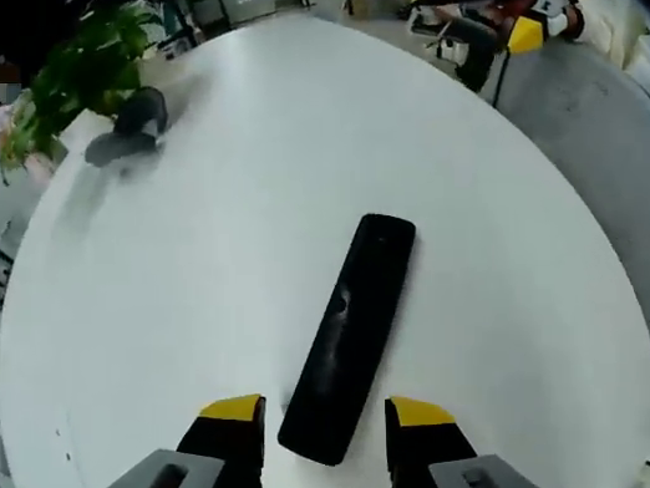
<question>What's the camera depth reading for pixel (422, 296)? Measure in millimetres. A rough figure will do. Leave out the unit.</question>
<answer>150</answer>
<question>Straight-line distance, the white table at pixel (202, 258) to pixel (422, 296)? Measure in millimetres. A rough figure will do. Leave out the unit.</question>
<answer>163</answer>
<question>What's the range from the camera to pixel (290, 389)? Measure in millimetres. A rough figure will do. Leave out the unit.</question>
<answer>134</answer>
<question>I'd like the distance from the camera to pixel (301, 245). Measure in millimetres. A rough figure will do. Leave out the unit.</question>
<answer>183</answer>
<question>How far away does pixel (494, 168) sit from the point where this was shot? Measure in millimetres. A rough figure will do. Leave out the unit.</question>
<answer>195</answer>
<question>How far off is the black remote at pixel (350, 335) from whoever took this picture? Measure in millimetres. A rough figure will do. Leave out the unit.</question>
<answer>126</answer>
